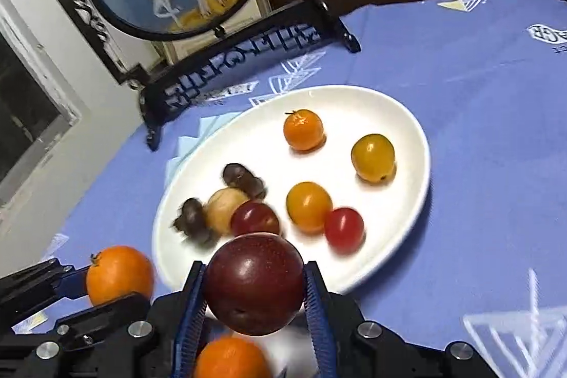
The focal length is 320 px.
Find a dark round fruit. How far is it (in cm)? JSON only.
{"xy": [252, 281], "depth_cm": 10.1}
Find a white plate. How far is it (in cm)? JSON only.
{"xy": [352, 112], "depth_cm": 30.6}
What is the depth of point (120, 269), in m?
0.156
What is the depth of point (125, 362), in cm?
6.2
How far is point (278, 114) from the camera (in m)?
0.357
